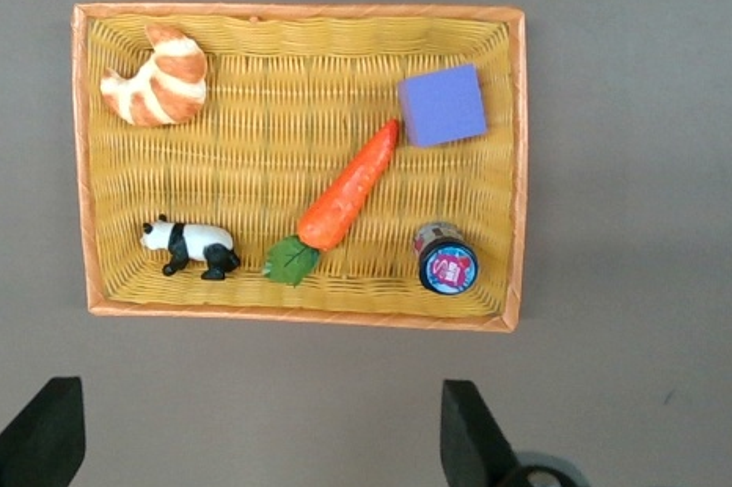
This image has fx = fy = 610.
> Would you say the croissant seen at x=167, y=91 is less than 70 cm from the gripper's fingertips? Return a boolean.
true
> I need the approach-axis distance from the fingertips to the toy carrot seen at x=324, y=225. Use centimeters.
40.1 cm along the approach axis.
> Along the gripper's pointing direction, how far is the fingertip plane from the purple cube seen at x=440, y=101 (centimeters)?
36.6 cm forward.
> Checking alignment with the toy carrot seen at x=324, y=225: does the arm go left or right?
It's right for the toy carrot seen at x=324, y=225.
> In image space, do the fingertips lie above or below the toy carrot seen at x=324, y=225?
In the image, the fingertips are below the toy carrot seen at x=324, y=225.
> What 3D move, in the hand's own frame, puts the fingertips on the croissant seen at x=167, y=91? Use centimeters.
It's 11.1 cm left, 11.3 cm up and 40.0 cm forward.
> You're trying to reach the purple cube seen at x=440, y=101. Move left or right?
From what I can see, right.
